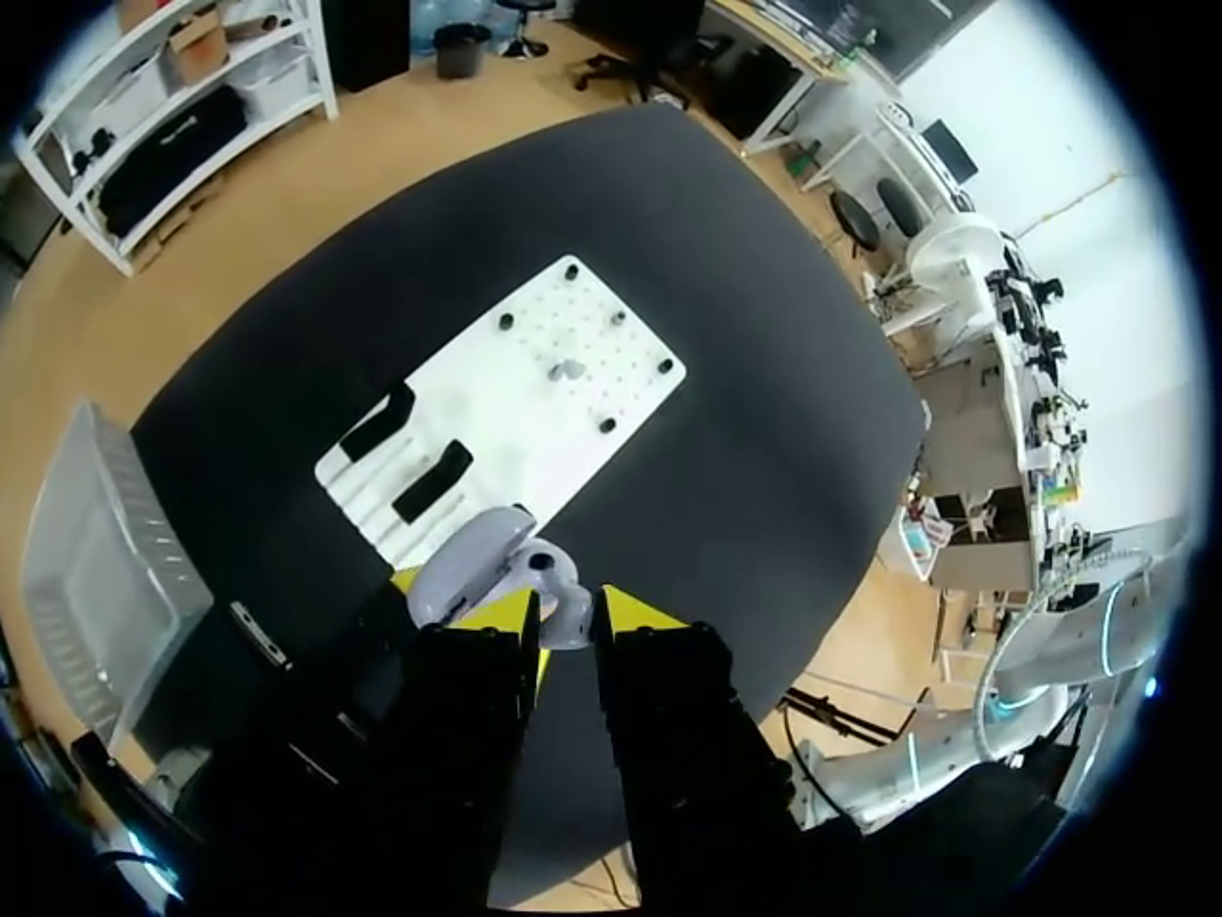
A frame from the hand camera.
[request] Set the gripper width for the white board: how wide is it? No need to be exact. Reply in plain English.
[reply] The width across the white board works out to 6 inches.
